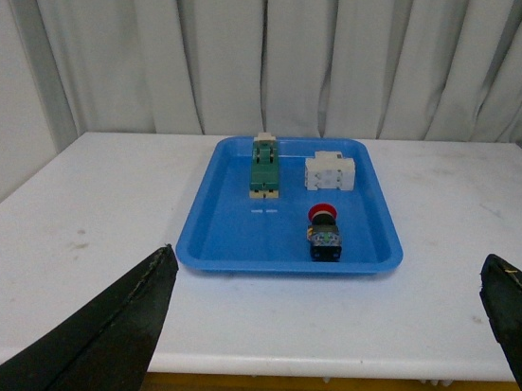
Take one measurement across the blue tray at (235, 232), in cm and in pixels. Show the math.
Physical size ≈ 25.8 cm
Edges: (193, 203), (387, 208)
Size in the image = √((387 - 193)² + (208 - 203)²) = 194 px
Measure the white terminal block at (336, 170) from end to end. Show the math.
Physical size ≈ 7.5 cm
Edges: (305, 170), (354, 170)
Size in the image = 354 - 305 = 49 px
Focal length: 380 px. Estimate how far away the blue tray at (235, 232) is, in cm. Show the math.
Distance from the camera = focal length × physical size / size in the image = 380 × 25.8 / 194 = 50.5 cm
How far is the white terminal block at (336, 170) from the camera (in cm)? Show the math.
Distance from the camera = focal length × physical size / size in the image = 380 × 7.5 / 49 = 58.2 cm
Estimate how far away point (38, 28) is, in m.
0.624
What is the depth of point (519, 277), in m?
0.087
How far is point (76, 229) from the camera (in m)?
0.507
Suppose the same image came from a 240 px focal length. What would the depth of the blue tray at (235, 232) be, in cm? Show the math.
Distance from the camera = focal length × physical size / size in the image = 240 × 25.8 / 194 = 31.9 cm
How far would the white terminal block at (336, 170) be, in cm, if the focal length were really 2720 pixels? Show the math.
Distance from the camera = focal length × physical size / size in the image = 2720 × 7.5 / 49 = 416.3 cm
